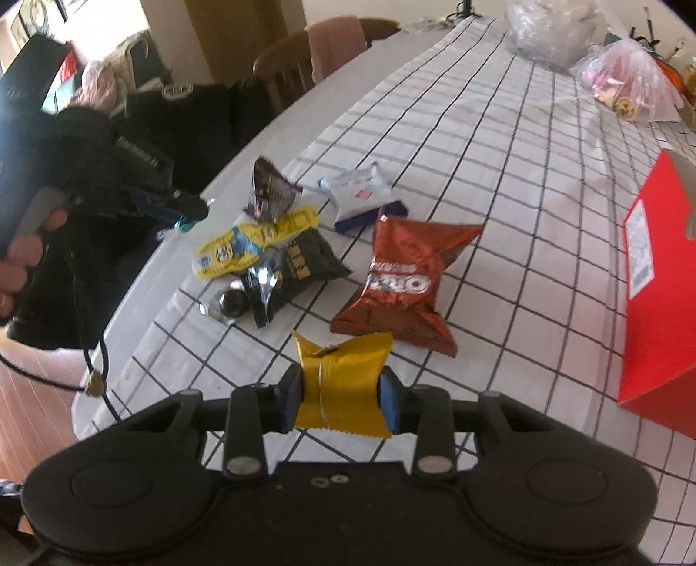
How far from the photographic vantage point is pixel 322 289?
25.2 cm

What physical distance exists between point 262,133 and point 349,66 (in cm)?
25.3

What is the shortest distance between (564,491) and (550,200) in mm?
313

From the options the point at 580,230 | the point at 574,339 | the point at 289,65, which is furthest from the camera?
the point at 289,65

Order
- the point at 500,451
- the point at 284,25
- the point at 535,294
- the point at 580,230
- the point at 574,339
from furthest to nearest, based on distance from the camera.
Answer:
1. the point at 284,25
2. the point at 580,230
3. the point at 535,294
4. the point at 574,339
5. the point at 500,451

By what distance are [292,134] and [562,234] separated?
1.095 feet

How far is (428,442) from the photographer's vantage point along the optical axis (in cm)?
6.5

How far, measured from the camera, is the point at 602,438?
159mm

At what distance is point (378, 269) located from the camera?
202 mm

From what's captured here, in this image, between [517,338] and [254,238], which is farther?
[254,238]

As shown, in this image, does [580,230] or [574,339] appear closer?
[574,339]

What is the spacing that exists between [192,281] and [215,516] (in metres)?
0.265

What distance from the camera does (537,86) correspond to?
0.404 meters

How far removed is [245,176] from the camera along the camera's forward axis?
0.343m

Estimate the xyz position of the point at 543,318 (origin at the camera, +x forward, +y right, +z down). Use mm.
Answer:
(214, 154, 17)

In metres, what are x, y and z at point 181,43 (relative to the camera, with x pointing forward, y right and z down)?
(1.313, -0.968, -1.520)

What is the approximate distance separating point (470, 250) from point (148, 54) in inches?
78.49

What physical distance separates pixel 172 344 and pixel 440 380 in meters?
0.214

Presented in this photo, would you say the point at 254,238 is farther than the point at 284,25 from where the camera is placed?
No

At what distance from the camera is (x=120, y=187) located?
153 millimetres

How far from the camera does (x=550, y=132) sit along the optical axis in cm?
32.8

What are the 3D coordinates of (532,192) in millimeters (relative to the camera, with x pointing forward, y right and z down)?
(277, 194, -106)

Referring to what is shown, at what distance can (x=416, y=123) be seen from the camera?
354mm
